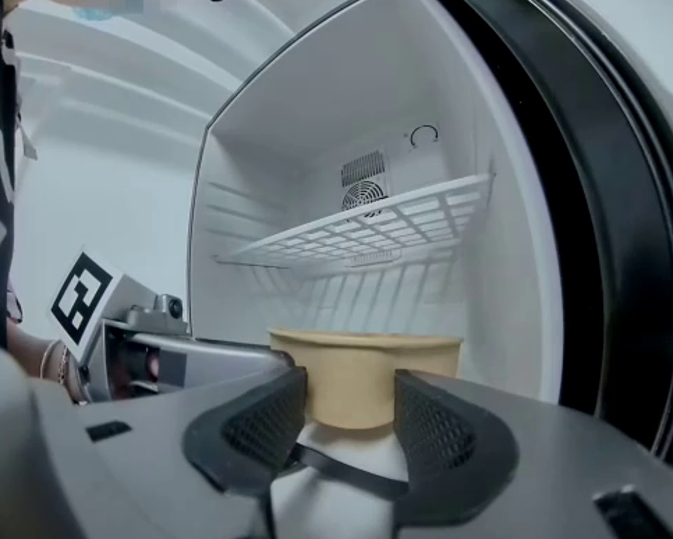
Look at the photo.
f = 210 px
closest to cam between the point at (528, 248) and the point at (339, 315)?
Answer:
The point at (528, 248).
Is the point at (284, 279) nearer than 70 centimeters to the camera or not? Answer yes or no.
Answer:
Yes.
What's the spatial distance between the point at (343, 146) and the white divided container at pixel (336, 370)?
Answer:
There isn't a white divided container in this view.
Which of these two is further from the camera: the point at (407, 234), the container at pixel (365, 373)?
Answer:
The point at (407, 234).
